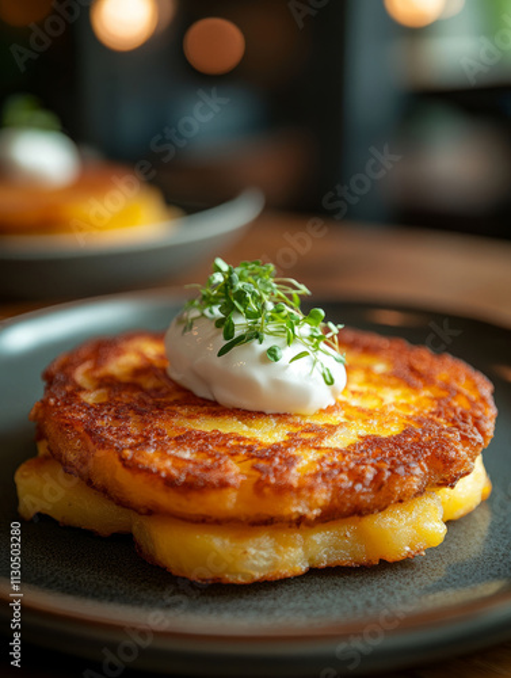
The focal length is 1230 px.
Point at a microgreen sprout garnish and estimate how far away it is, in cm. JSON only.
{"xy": [263, 313], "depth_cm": 31.1}
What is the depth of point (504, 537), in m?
0.293
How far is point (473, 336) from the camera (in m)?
0.399
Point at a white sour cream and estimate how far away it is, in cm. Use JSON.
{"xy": [248, 372], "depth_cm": 30.3}
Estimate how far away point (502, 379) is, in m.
0.376
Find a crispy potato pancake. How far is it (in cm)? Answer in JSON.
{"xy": [252, 541], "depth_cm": 27.4}
